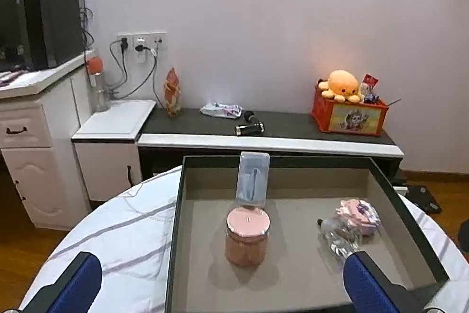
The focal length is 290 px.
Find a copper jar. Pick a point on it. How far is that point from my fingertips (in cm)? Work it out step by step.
Where the fingertips would meet: at (219, 245), depth ≈ 13.1 cm
Copper jar: at (246, 224), depth ≈ 29.4 cm
Ahead = object depth − fingertip depth = 29.4 − 13.1 = 16.3 cm
Right of the fingertips ≈ 2.8 cm
Down from the fingertips ≈ 2.1 cm
Straight-line distance = √(ahead² + right² + down²) = √(16.3² + 2.8² + 2.1²) = 16.7 cm
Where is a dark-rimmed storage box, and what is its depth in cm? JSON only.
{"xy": [215, 299], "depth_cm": 27.6}
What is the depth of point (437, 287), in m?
0.22
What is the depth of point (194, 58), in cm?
133.2
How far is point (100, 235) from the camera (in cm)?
33.9
